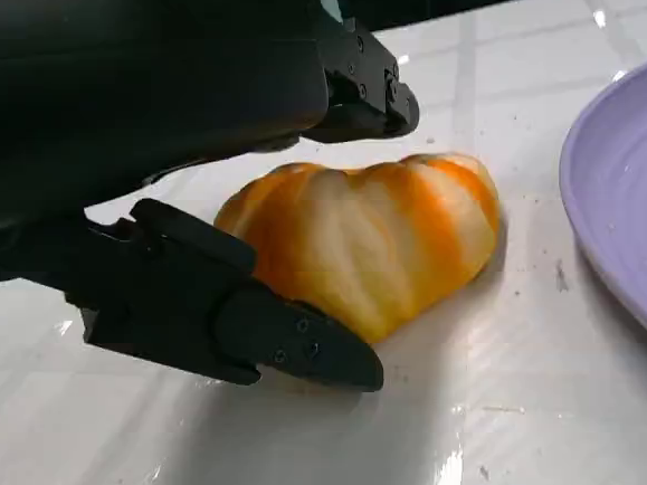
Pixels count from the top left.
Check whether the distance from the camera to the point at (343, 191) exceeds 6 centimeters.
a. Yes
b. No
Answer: a.
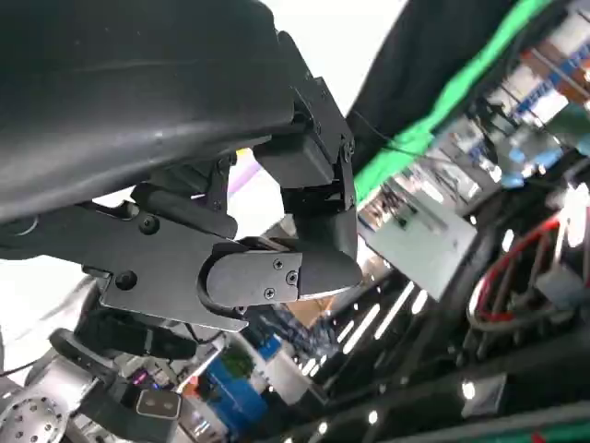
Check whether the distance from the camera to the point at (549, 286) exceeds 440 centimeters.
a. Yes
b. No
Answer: b.
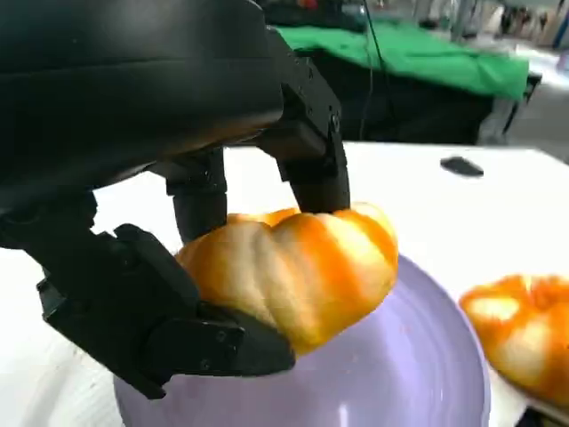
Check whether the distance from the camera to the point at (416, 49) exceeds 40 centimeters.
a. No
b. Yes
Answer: b.
